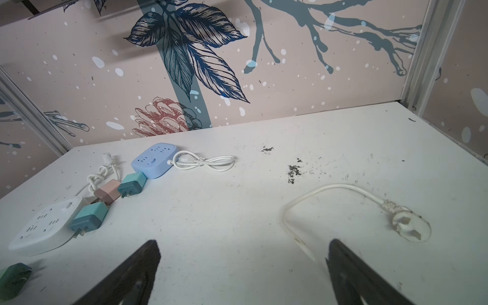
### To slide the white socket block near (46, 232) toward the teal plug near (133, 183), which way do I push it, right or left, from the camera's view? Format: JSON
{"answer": "right"}

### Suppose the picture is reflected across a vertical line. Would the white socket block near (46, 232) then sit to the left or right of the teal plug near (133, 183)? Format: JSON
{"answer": "right"}

